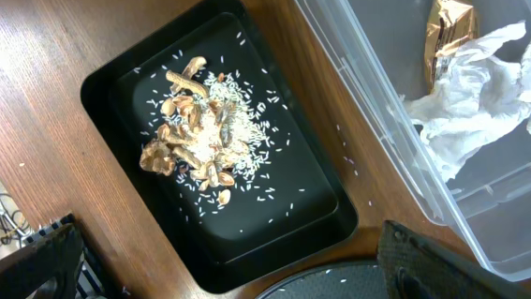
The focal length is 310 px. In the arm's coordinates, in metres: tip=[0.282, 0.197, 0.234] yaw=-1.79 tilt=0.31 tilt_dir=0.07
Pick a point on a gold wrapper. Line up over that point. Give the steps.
Gold wrapper: at (451, 27)
Spot straight below the gripper: (252, 127)
Gap right in the image ≈ 0.179 m
Gap up in the image ≈ 0.098 m
Image right, in the arm's axes = (cos(yaw), sin(yaw)) = (cos(-1.79), sin(-1.79)) = (-0.217, -0.976)
Image up, in the arm's axes = (-sin(yaw), cos(yaw)) = (0.976, -0.217)
Move = gap right * image right + gap up * image up = 0.179 * (-0.217, -0.976) + 0.098 * (0.976, -0.217) = (0.057, -0.196) m
New position = tip + move = (0.282, 0.197) + (0.057, -0.196) = (0.339, 0.001) m
Distance to move = sqrt(0.057^2 + (-0.196)^2) = 0.204 m
Lined up before moving (within 0.02 m)? 0.204 >= 0.02, so no
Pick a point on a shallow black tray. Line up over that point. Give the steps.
Shallow black tray: at (233, 246)
Spot straight below the gripper: (252, 127)
Gap right in the image ≈ -0.019 m
Gap up in the image ≈ -0.146 m
Image right, in the arm's axes = (cos(yaw), sin(yaw)) = (cos(-1.79), sin(-1.79)) = (-0.217, -0.976)
Image up, in the arm's axes = (-sin(yaw), cos(yaw)) = (0.976, -0.217)
Move = gap right * image right + gap up * image up = -0.019 * (-0.217, -0.976) + (-0.146) * (0.976, -0.217) = (-0.138, 0.050) m
New position = tip + move = (0.282, 0.197) + (-0.138, 0.050) = (0.144, 0.247) m
Distance to move = sqrt((-0.138)^2 + 0.050^2) = 0.147 m
Lined up before moving (within 0.02 m)? 0.147 >= 0.02, so no
